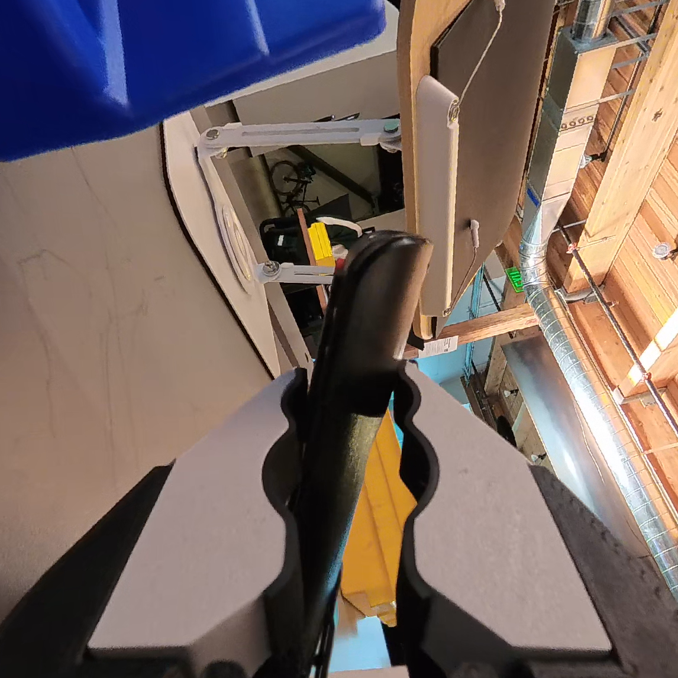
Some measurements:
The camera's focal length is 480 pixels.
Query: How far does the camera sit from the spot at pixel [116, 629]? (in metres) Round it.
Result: 0.06
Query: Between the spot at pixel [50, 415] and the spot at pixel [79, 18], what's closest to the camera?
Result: spot at pixel [79, 18]
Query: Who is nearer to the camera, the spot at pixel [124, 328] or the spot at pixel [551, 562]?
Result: spot at pixel [551, 562]
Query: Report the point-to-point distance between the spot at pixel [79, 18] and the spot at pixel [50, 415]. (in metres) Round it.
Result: 0.09
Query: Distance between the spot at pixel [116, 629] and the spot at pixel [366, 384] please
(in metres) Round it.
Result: 0.08
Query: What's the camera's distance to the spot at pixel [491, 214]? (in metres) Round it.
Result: 0.54
